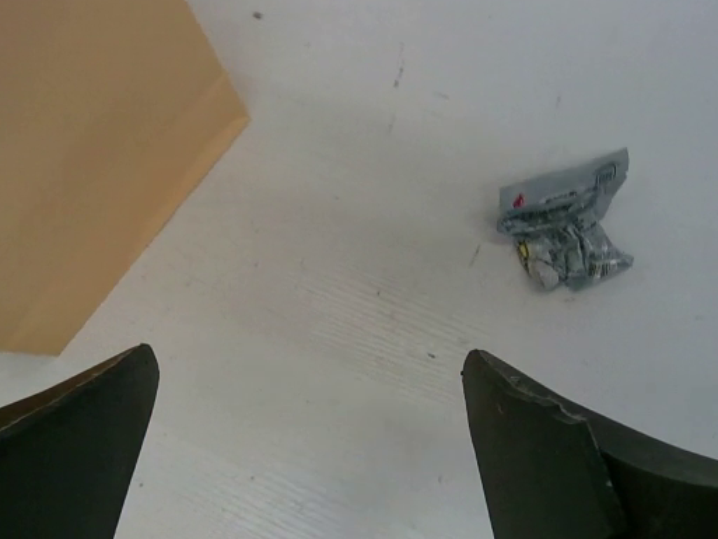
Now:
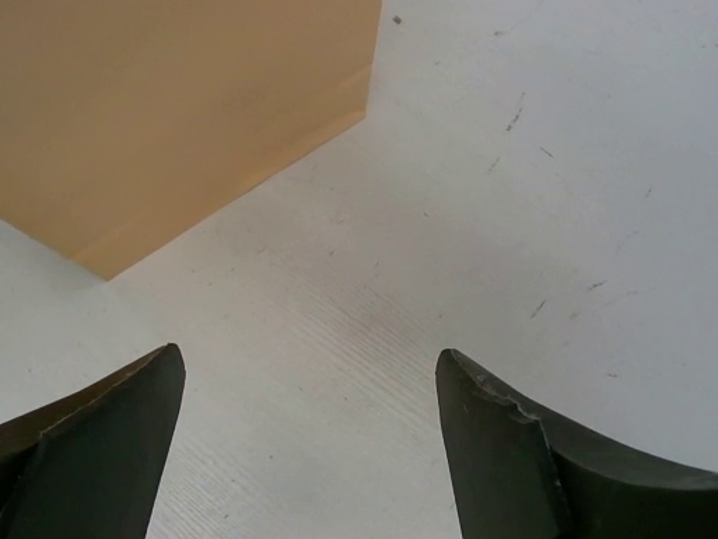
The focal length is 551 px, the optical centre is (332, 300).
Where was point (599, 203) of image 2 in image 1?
[509, 129]
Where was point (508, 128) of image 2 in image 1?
[396, 84]
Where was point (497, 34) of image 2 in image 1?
out of view
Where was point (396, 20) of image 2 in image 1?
[256, 15]
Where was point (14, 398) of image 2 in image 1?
hidden
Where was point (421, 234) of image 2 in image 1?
[338, 218]
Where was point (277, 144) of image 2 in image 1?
[165, 179]
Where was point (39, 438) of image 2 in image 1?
on the gripper
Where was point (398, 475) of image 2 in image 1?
[379, 461]
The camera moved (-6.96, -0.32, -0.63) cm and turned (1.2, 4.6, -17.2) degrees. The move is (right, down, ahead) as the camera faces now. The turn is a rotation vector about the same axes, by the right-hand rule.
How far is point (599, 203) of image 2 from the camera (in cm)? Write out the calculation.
In image 1: (509, 129)
Lens distortion: small
Corrected for the turn = (509, 129) rotated by (-1.2, -4.6, 17.2) degrees = (500, 197)
Parallax in x = 500 - 599 = -99 px
Pixels from centre = 500 - 332 = 168 px
Depth = (focal length * move right - pixels from centre * move ahead) / parallax = (551 * (-6.96) - 168 * (-0.63)) / (-99) = (-3834.96 - (-105.84)) / (-99) = -3729.12 / (-99) = 37.7 cm
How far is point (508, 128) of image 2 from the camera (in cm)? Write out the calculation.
In image 1: (396, 84)
Lens distortion: small
Corrected for the turn = (396, 84) rotated by (-1.2, -4.6, 17.2) degrees = (410, 121)
Parallax in x = 410 - 508 = -98 px
Pixels from centre = 410 - 332 = 78 px
Depth = (focal length * move right - pixels from centre * move ahead) / parallax = (551 * (-6.96) - 78 * (-0.63)) / (-98) = (-3834.96 - (-49.14)) / (-98) = -3785.82 / (-98) = 38.6 cm
